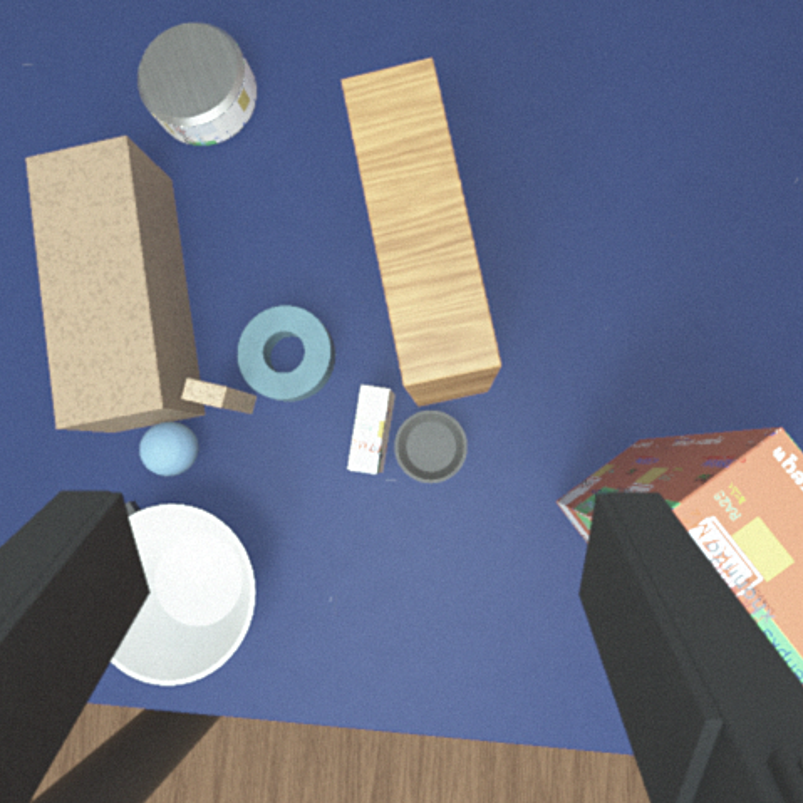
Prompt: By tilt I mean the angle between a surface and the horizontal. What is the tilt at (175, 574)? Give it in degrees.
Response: 0

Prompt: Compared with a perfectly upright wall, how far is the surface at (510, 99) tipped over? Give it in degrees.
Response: 90

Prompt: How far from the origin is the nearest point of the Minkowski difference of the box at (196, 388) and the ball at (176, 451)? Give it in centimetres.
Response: 2.3

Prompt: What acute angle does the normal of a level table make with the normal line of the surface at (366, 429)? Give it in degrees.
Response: 0

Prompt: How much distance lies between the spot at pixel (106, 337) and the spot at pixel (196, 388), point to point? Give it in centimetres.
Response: 7.1

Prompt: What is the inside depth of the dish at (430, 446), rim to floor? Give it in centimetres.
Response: 0.7

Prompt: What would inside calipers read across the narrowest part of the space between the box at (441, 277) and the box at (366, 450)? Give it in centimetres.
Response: 1.6

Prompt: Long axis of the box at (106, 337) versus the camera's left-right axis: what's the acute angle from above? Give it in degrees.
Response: 80

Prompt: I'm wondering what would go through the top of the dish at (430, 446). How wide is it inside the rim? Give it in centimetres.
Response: 4.9

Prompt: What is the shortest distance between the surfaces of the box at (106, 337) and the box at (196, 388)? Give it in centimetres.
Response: 1.1

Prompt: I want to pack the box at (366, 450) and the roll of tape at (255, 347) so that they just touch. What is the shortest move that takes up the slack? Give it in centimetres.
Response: 3.2

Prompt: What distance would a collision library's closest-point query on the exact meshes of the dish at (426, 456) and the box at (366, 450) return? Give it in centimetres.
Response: 0.6

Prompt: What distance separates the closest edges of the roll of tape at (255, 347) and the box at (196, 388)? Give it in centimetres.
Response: 0.5

